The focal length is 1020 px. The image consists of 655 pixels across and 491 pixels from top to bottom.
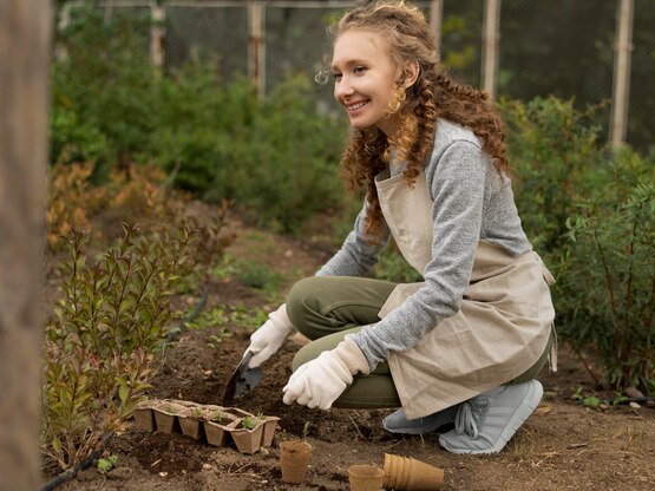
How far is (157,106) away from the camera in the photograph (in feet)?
31.0

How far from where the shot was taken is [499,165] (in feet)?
10.5

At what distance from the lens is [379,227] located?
3556mm

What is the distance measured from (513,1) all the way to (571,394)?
897 cm

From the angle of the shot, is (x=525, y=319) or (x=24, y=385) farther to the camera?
(x=525, y=319)

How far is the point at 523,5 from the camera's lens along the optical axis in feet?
40.5

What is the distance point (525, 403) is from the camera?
3332mm

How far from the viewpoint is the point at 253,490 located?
281 cm

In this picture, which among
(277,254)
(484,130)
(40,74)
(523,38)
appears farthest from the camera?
(523,38)

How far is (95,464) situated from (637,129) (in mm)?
9906

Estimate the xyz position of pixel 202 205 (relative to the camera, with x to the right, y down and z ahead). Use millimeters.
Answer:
(-1013, -320, 8268)

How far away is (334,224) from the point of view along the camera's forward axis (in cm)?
718

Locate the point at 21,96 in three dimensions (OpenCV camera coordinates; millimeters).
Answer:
(-470, -230, 1568)

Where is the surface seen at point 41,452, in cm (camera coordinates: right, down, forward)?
(-82, 59, 293)

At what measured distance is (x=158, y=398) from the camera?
356 centimetres

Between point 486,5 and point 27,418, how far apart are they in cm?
1108

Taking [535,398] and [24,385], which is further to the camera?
[535,398]

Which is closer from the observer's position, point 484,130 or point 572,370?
point 484,130

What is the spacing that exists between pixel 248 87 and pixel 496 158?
7.49 m

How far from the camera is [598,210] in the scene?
14.0 feet

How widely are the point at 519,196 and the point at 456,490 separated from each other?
210 cm

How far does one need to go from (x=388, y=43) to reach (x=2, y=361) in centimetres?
189

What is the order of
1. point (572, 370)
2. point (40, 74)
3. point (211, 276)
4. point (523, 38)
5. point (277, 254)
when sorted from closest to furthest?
point (40, 74), point (572, 370), point (211, 276), point (277, 254), point (523, 38)
